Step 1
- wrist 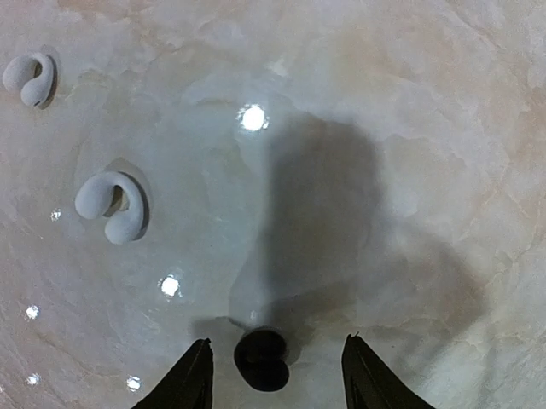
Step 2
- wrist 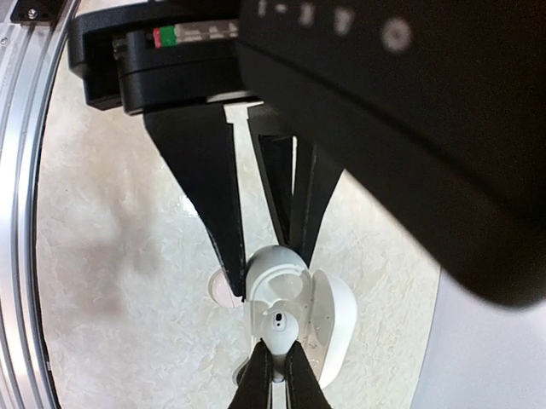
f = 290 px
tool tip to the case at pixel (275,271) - 3.0 cm
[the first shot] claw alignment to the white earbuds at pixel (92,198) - 6.6 cm to the left, 5.1 cm up
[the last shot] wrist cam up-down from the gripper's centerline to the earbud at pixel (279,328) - 1.5 cm up
